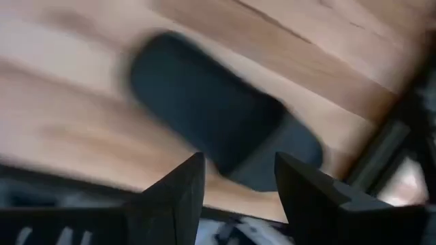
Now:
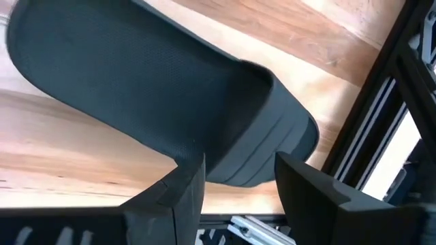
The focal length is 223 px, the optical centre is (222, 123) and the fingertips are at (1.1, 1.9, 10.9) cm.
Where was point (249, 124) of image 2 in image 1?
[265, 139]
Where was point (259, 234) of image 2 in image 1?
[266, 235]
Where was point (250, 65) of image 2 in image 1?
[272, 97]
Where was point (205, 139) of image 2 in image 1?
[233, 147]
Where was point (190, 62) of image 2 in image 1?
[232, 90]
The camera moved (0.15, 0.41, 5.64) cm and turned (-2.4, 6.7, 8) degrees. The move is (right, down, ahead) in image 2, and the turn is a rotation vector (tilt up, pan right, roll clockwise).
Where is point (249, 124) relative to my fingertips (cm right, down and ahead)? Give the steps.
Same point in image 1: (265, 139)
Lens distortion: small
With the camera's turn undone = (265, 139) rotated by (2.4, -6.7, -8) degrees = (240, 125)
Disparity in x = 240 − 249 = -9 px, too small to triangulate
Estimated depth ≈ 16.5 cm
Right of the camera = (x − centre x) × depth / focal length = (249 − 222) × 16.5 / 223 = 2.0 cm
Down from the camera = (y − centre y) × depth / focal length = (124 − 123) × 16.5 / 223 = 0.1 cm
From the fingertips = (right, down, depth) − fingertips = (2.0, 0.1, 16.5) − (1.1, 1.9, 10.9) = (0.9, -1.8, 5.6) cm
Is that point where the fingertips would close? no
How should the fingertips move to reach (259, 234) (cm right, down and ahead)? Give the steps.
Same point in image 1: (266, 235)
Lens distortion: small
With the camera's turn undone = (266, 235) rotated by (2.4, -6.7, -8) degrees = (253, 216)
Disparity in y = 216 − 234 = -18 px
Pixels from centre = 216 − 123 = 93 px
Depth = (focal length × move down − pixels from centre × move ahead) / disparity = (223 × 0.41 − 93 × 5.64) / (-18) = (91.43 − 524.52) / (-18) = -433.09 / (-18) = 24.1 cm
Right of the camera ≈ 4.1 cm
Down from the camera ≈ 12.2 cm
From the fingertips = (right, down, depth) − fingertips = (4.1, 12.2, 24.1) − (1.1, 1.9, 10.9) = (3.0, 10.3, 13.2) cm
Is that point where the fingertips would close? no
